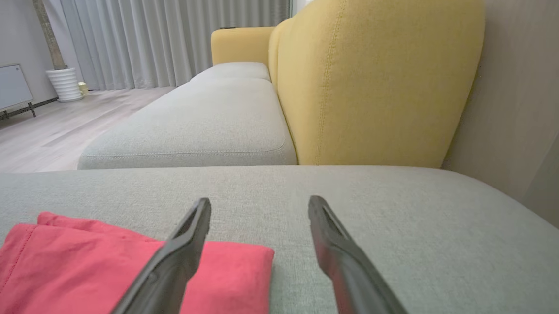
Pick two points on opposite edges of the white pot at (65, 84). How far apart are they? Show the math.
Actual size: about 27.9 cm
Opposite edges: (54, 88), (77, 81)
Size in pixels = sqrt((77 - 54)^2 + (88 - 81)^2) = 24 px
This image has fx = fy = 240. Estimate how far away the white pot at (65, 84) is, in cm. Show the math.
Distance = focal length * actual size / size in pixels = 240 * 27.9 / 24 = 279.0 cm
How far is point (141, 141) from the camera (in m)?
0.60
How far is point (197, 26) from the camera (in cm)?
320.8
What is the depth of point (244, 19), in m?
3.17
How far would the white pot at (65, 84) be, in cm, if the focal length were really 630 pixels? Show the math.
Distance = focal length * actual size / size in pixels = 630 * 27.9 / 24 = 732.4 cm
